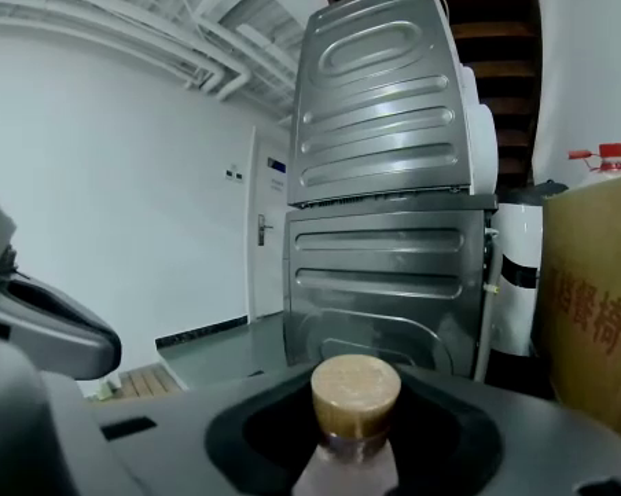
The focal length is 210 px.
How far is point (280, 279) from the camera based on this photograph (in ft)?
8.255

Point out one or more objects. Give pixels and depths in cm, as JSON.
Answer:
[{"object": "cap", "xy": [355, 397], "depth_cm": 6.2}]

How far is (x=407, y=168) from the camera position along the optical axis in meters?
0.392

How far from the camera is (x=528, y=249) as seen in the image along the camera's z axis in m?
0.605

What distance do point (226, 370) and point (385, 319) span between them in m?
1.298

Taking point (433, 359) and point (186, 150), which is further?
point (186, 150)

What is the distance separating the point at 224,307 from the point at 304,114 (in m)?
1.859

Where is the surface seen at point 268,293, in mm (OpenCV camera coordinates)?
(-485, 512, 2366)

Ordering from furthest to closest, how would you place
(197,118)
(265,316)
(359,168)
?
1. (265,316)
2. (197,118)
3. (359,168)

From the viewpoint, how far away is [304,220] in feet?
1.837

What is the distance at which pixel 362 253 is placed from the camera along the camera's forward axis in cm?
45.5

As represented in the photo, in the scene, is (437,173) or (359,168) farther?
(359,168)

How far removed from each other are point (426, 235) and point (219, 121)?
87.86 inches

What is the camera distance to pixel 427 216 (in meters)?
0.367

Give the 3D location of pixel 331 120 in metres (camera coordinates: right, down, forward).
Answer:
(0.046, -0.342, 0.511)

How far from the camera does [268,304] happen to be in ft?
7.716

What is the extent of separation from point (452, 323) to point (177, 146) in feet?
7.072

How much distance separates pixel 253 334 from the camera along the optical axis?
1.860m
